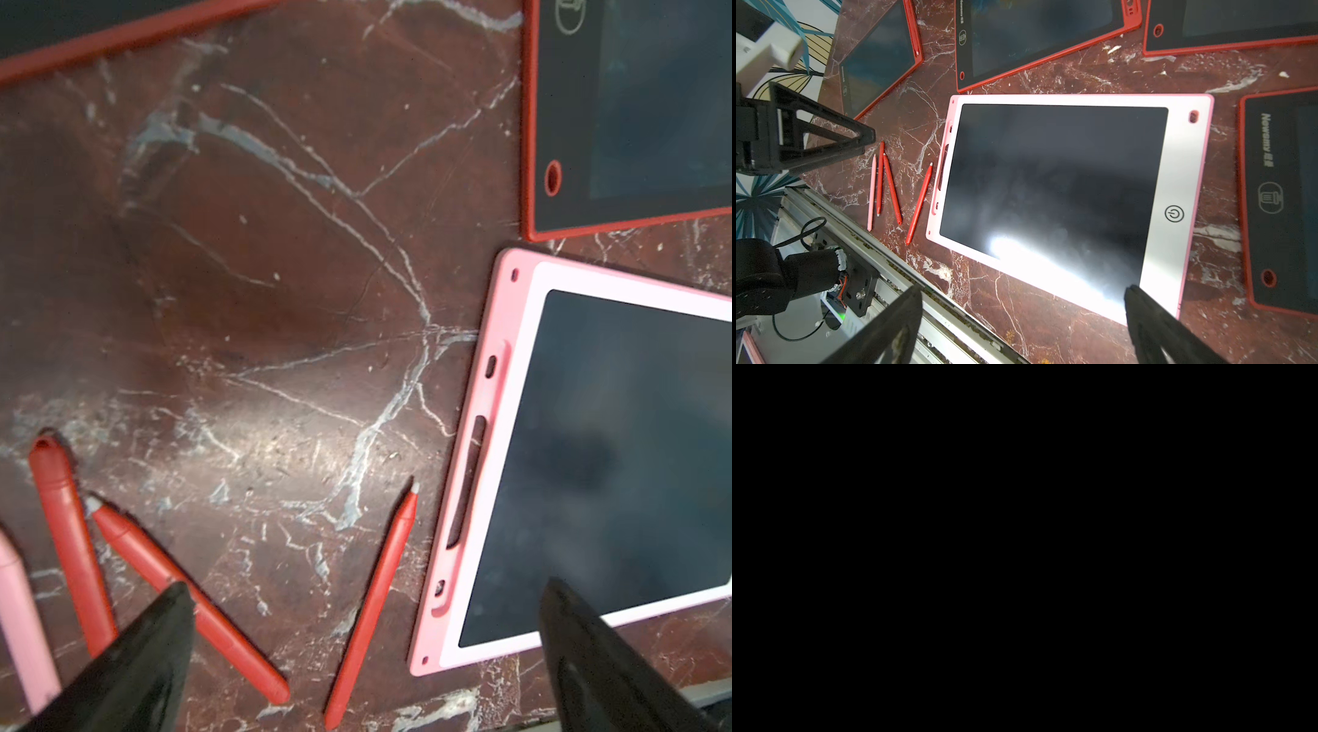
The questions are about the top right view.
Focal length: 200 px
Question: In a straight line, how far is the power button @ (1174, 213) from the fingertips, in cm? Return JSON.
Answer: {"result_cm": 14.5}

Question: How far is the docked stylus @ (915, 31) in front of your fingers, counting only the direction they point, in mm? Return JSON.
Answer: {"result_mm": 331}

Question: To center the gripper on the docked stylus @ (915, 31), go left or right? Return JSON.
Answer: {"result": "left"}

